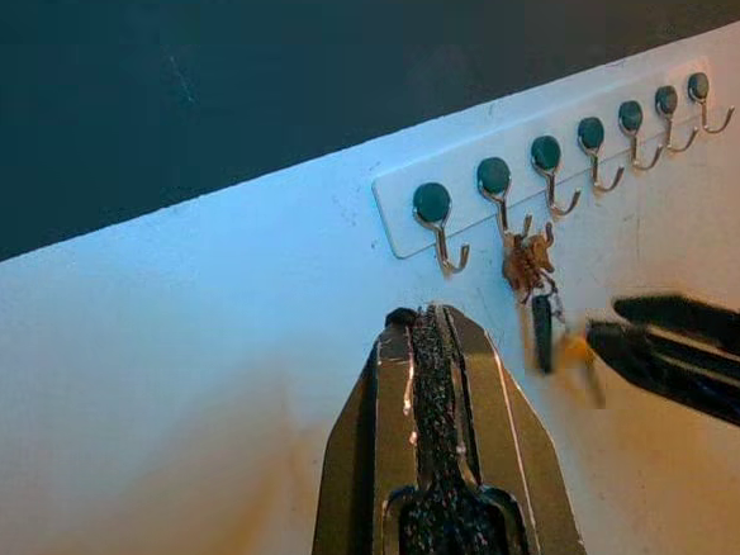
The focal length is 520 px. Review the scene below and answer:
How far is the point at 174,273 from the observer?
0.564 feet

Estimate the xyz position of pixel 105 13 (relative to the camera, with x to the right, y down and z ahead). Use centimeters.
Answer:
(-8.3, -8.3, 15.8)

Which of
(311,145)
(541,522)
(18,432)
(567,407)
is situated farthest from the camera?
(567,407)

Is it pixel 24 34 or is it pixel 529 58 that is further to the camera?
pixel 529 58

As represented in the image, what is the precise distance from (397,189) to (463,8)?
8.5 centimetres

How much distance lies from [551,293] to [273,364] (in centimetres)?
14.4

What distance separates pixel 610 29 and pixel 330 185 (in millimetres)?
178

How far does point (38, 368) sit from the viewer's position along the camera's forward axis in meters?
0.15

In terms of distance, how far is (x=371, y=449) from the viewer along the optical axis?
0.233 ft

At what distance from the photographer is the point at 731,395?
0.20 metres

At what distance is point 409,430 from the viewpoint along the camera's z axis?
74 millimetres

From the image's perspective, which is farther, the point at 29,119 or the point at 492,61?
the point at 492,61

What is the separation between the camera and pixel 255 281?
0.19 meters

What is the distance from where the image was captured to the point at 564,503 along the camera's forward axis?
6.6 centimetres

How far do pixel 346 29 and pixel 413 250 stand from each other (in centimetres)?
9.1

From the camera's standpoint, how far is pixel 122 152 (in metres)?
0.16

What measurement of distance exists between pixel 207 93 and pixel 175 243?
0.05 m

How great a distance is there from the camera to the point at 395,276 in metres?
0.21

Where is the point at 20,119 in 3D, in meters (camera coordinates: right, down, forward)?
(-0.103, -0.047, 0.150)

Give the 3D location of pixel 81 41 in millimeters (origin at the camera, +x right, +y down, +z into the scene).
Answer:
(-89, -73, 156)

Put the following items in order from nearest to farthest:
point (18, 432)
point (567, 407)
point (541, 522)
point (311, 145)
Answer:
point (541, 522)
point (18, 432)
point (311, 145)
point (567, 407)

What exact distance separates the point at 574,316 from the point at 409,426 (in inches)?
8.41

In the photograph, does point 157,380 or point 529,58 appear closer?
point 157,380
